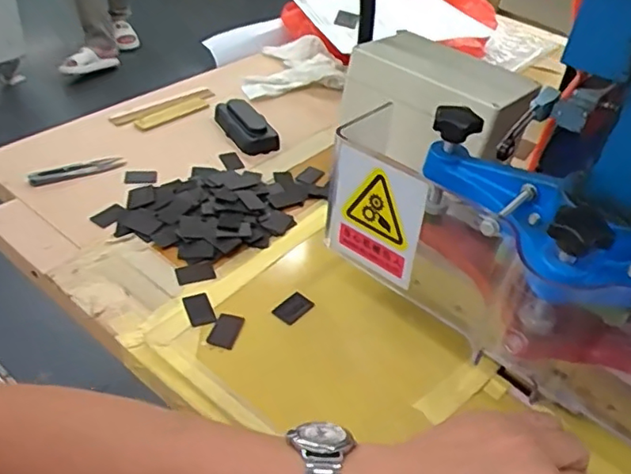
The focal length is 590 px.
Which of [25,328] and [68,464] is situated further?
[25,328]

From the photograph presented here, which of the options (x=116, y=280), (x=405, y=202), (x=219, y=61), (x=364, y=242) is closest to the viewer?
(x=405, y=202)

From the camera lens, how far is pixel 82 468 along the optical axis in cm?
34.5

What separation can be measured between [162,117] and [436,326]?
450 millimetres

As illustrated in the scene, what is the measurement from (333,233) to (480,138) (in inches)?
6.13

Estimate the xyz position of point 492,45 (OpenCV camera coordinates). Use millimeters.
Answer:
(318, -343, 1056)

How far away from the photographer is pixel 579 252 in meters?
0.346

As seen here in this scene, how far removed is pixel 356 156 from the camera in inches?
17.48

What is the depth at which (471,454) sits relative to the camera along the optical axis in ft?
1.118

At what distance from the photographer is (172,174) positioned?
2.183 feet

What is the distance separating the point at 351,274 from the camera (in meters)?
0.559

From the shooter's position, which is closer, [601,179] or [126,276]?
[601,179]

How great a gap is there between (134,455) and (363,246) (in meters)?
0.231

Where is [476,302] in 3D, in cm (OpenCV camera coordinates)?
(13.2, 5.4, 48.4)

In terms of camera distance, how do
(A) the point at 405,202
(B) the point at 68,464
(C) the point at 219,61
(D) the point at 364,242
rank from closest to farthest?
(B) the point at 68,464
(A) the point at 405,202
(D) the point at 364,242
(C) the point at 219,61

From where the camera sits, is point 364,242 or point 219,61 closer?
point 364,242

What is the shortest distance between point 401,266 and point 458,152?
0.099m

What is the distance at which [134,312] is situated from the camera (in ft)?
1.670

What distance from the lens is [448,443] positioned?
354 mm

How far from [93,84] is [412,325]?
2.218 m

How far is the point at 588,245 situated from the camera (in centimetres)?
34.2

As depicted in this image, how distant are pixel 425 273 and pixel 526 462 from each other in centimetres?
20.0

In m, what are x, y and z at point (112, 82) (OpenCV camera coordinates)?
(-0.823, -0.628, 2.390)
